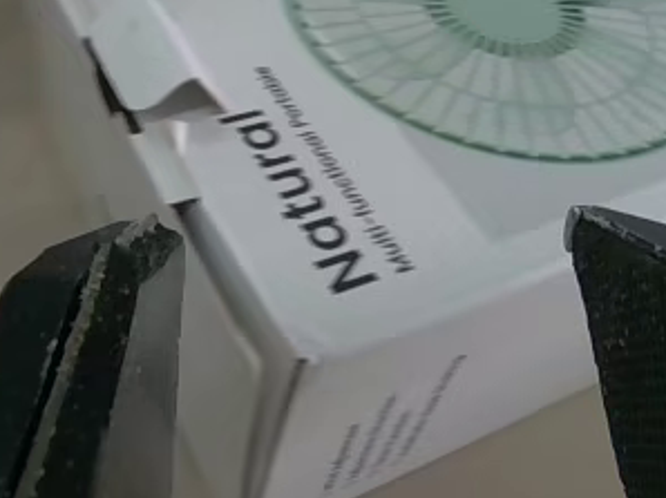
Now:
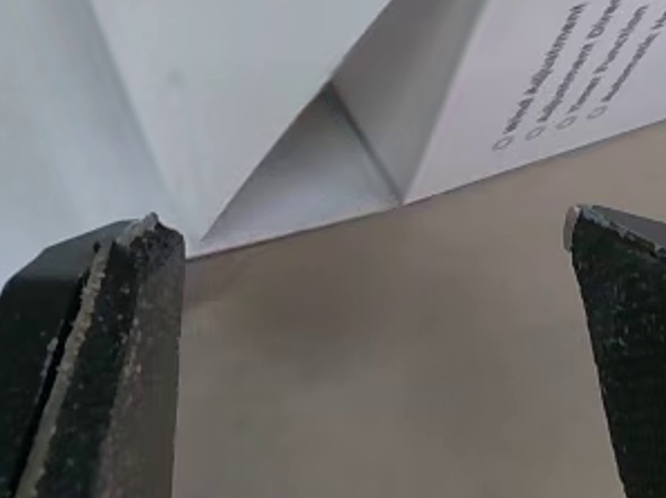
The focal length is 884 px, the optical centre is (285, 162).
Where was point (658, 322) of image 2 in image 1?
on the gripper
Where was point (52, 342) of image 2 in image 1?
on the gripper
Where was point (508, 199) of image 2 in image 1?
out of view
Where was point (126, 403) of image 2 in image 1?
on the gripper
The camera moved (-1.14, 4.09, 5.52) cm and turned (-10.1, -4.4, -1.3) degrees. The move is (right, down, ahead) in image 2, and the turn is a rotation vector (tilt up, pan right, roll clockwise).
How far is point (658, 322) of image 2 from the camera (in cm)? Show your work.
Match in image 1: it moves with the camera, so can't triangulate
Depth by eye ≈ 8.1 cm
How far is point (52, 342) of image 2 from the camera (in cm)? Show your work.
Match in image 1: it moves with the camera, so can't triangulate
Depth by eye ≈ 6.9 cm
